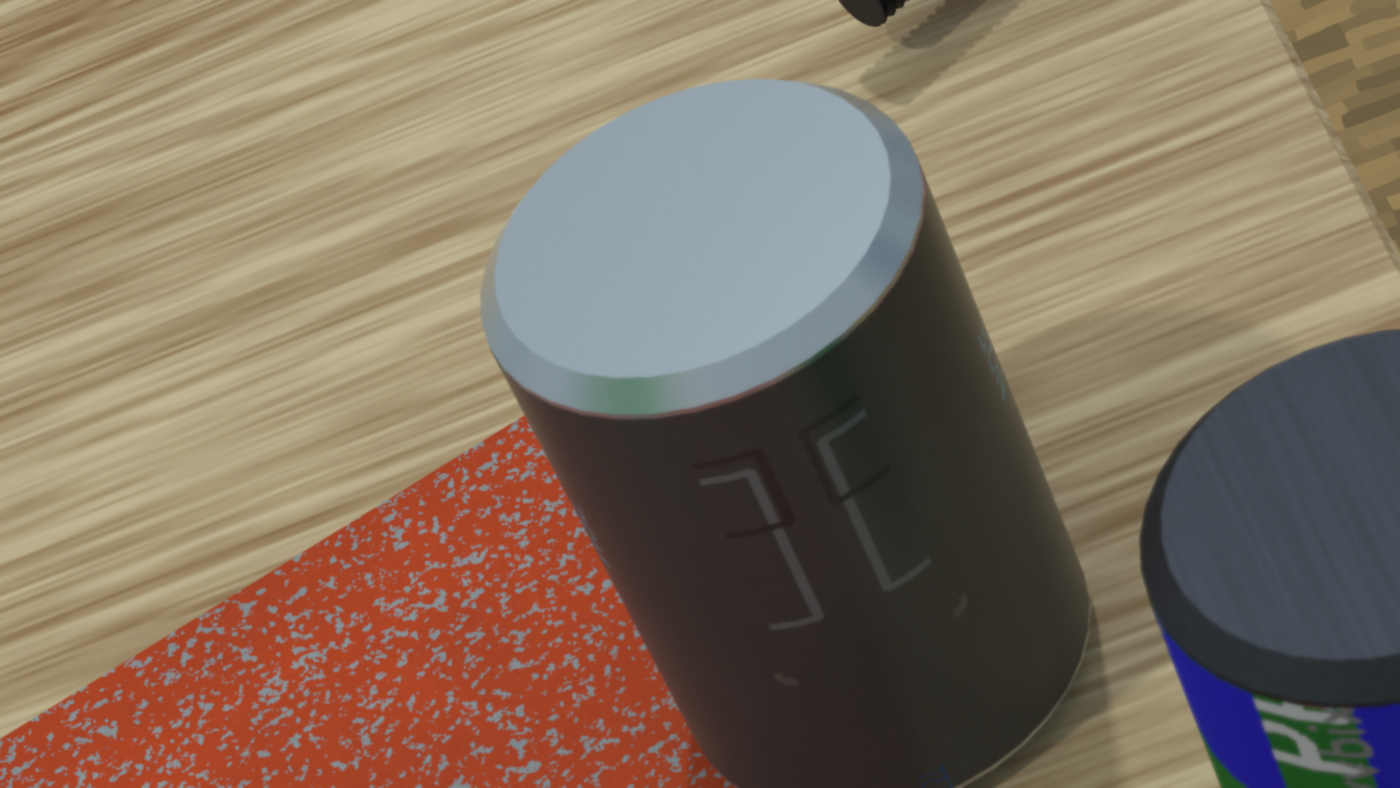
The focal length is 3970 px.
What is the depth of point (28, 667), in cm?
77.2
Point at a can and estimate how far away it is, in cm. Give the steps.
Position in the image: (790, 438)
Edge pixels: (586, 532), (1000, 366)
Size in pixels = √((1000 − 586)² + (532 − 366)²) = 446 px
Actual size ≈ 7.2 cm
Distance from the camera = focal length × actual size / size in pixels = 3970 × 7.2 / 446 = 64.1 cm
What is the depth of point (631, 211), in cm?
63.2
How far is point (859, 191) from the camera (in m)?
0.617
